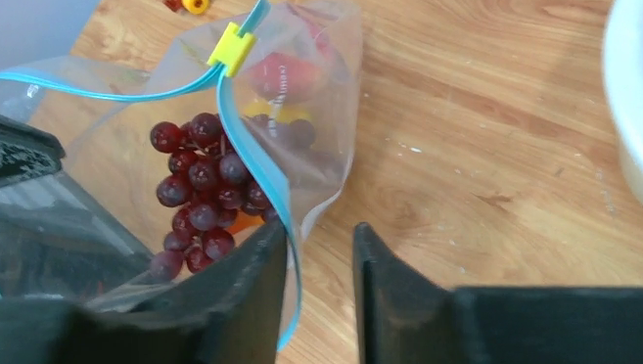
Give me the range from the camera to the point at (630, 108). Use a full sentence. Relative to the camera, the point at (630, 108) sits at a depth of 5.8 inches.
Give me the range from the camera to the point at (172, 309). Use a full sentence. Relative to the camera, the point at (172, 309) sits at a depth of 2.8 inches.
Give me the range from the camera to the point at (512, 179). Use a full sentence. Relative to the camera, the point at (512, 179) sits at a depth of 11.8 inches.
Give me the range from the camera to the point at (261, 290). Use a full sentence. Relative to the camera, the point at (261, 290) sits at a depth of 4.3 inches.
